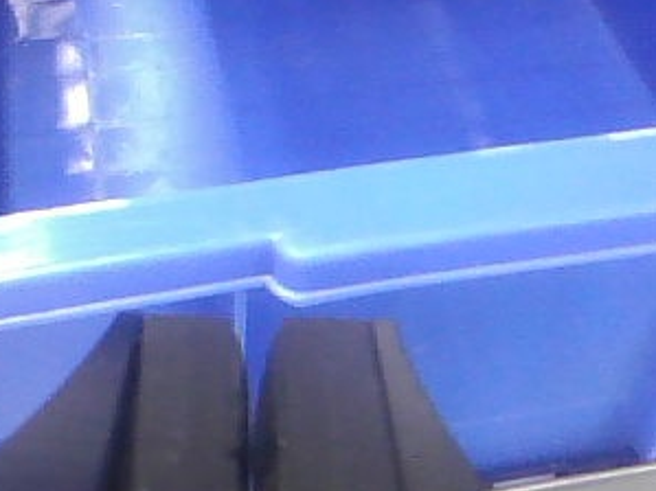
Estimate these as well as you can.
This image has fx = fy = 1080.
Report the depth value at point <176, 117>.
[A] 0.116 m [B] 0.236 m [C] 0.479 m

[C]

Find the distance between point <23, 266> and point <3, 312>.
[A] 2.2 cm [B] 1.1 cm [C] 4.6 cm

[B]

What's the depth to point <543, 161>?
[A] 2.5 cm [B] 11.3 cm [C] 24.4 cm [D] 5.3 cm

[C]

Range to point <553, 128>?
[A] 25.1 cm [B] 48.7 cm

[B]

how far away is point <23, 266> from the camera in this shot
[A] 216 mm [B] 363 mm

[A]

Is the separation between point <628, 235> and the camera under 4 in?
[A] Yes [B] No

[B]

